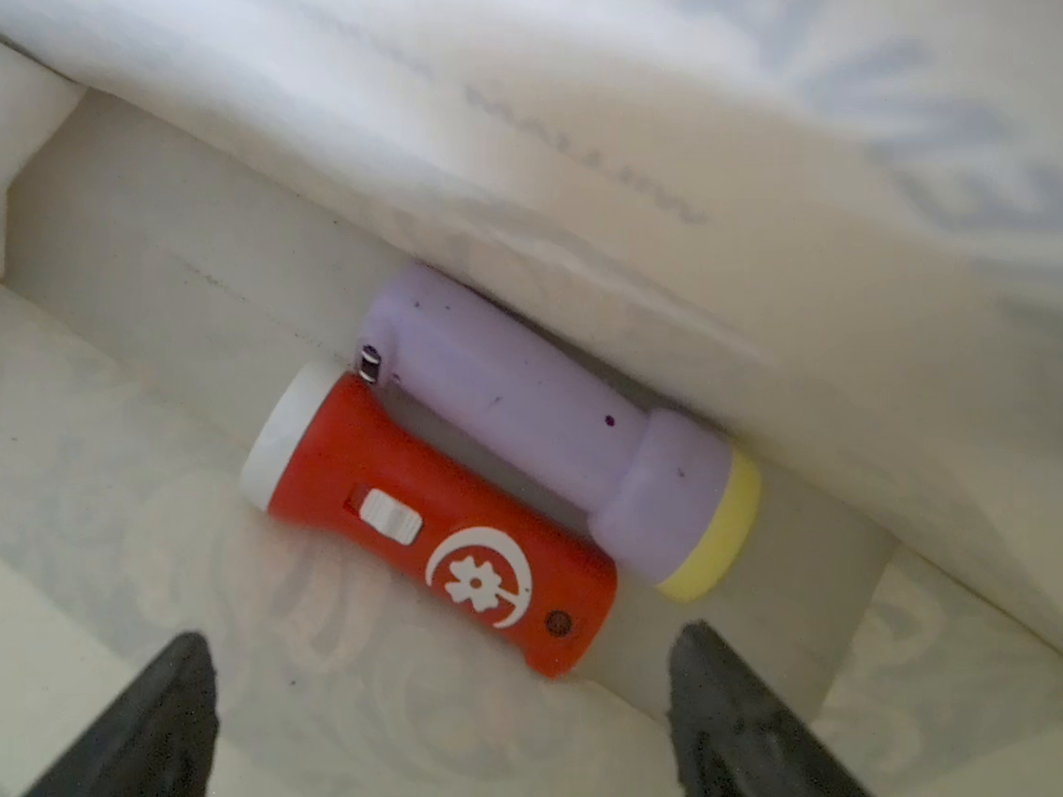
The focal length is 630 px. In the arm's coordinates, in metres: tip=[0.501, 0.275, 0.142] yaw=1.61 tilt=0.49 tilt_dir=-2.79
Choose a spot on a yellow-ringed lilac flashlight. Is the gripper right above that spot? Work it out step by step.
Yellow-ringed lilac flashlight: pixel (558, 431)
Going straight down, the gripper lands at: (494, 487)
Offset right in the image ≈ 0.018 m
Offset up in the image ≈ 0.017 m
Image right, in the arm's axes = (cos(yaw), sin(yaw)) = (cos(1.61), sin(1.61)) = (-0.039, 0.999)
Image up, in the arm's axes = (-sin(yaw), cos(yaw)) = (-0.999, -0.039)
Move = offset right × image right + offset up × image up = 0.018 × (-0.039, 0.999) + 0.017 × (-0.999, -0.039) = (-0.018, 0.017) m
Goal = tip + move = (0.501, 0.275) + (-0.018, 0.017) = (0.483, 0.292) m
Length of the move = √((-0.018)² + 0.017²) = 0.025 m
Lined up (within 0.02 m)? 0.025 ≥ 0.02, so no
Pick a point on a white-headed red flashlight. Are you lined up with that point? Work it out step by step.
White-headed red flashlight: pixel (424, 534)
Going straight down, the gripper lands at: (494, 487)
Offset right in the image ≈ -0.020 m
Offset up in the image ≈ -0.012 m
Image right, in the arm's axes = (cos(yaw), sin(yaw)) = (cos(1.61), sin(1.61)) = (-0.039, 0.999)
Image up, in the arm's axes = (-sin(yaw), cos(yaw)) = (-0.999, -0.039)
Move = offset right × image right + offset up × image up = -0.020 × (-0.039, 0.999) + (-0.012) × (-0.999, -0.039) = (0.013, -0.020) m
Goal = tip + move = (0.501, 0.275) + (0.013, -0.020) = (0.514, 0.255) m
Length of the move = √(0.013² + (-0.020)²) = 0.024 m
Lined up (within 0.02 m)? 0.024 ≥ 0.02, so no
